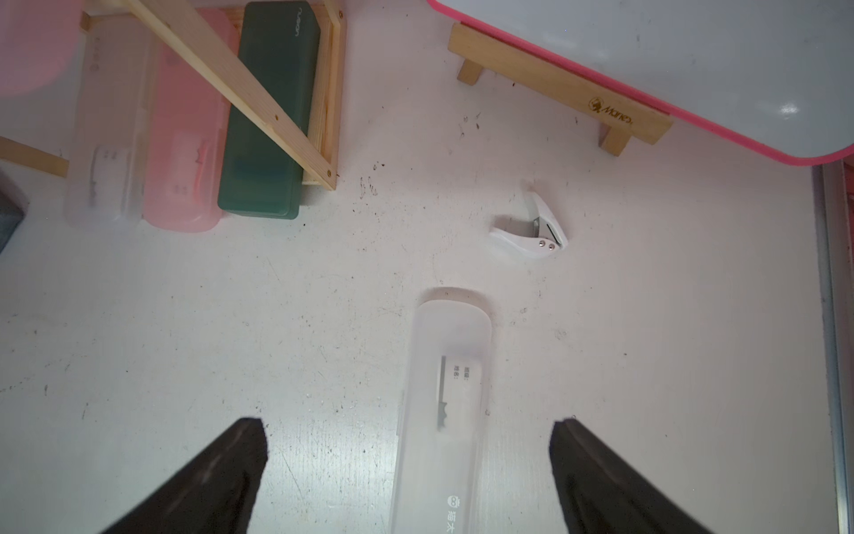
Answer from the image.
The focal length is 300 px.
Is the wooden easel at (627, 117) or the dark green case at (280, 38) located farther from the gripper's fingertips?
The dark green case.

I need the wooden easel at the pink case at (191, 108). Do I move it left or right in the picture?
Left.

